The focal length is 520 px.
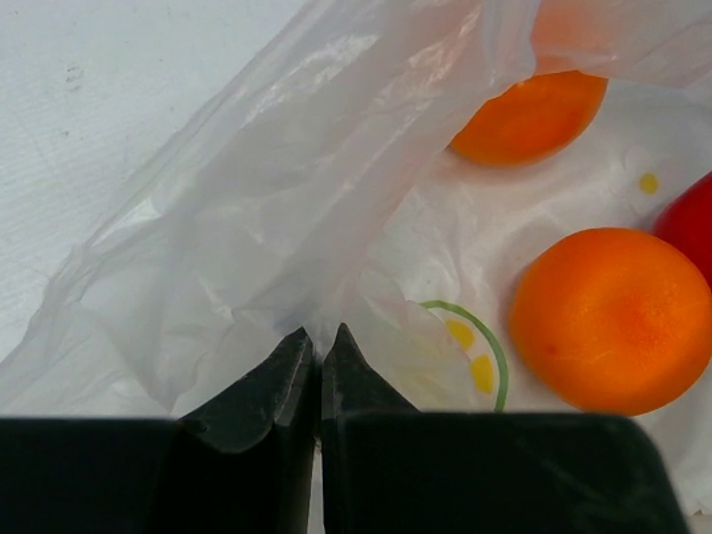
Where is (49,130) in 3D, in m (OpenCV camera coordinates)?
(-0.129, -0.058, 0.215)

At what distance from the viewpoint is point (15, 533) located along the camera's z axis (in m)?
0.029

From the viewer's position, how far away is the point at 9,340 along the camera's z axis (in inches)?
7.60

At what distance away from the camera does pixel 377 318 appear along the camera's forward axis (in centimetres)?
22.4

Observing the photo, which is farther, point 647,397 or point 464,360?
point 464,360

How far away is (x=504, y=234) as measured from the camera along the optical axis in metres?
0.247

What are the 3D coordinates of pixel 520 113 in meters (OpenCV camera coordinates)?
(0.067, -0.063, 0.215)

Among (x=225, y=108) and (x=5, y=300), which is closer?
(x=5, y=300)

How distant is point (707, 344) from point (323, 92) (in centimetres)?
18.1

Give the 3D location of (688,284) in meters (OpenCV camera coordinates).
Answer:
(0.125, 0.007, 0.197)

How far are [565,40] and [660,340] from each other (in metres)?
0.124

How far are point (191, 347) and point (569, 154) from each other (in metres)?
0.204

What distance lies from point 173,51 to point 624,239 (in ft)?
0.694

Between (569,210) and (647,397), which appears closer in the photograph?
(647,397)

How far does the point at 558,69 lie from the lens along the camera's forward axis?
21.1 centimetres

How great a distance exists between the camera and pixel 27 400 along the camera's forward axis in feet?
0.625

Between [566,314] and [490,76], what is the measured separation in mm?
96

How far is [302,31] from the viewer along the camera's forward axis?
0.242 m

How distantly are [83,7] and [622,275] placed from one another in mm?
257

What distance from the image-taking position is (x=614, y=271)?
19.7 centimetres

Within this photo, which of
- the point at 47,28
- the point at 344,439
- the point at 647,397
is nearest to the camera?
the point at 344,439

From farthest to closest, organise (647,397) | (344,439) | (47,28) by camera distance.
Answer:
(47,28)
(647,397)
(344,439)

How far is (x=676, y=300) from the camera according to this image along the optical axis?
195 millimetres
